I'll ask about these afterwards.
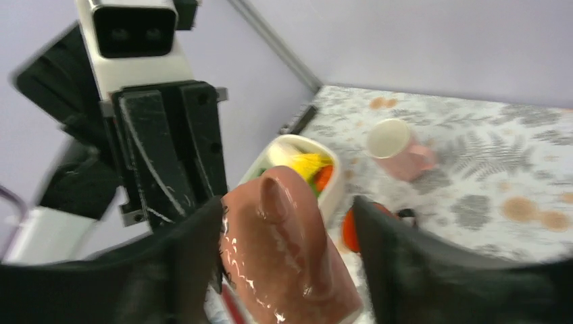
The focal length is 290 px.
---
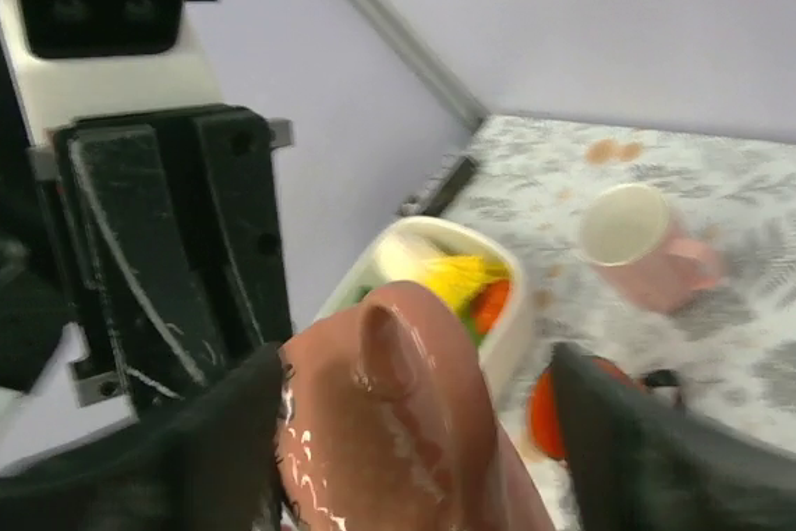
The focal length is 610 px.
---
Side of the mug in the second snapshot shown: right.
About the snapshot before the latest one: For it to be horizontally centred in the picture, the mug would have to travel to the left.
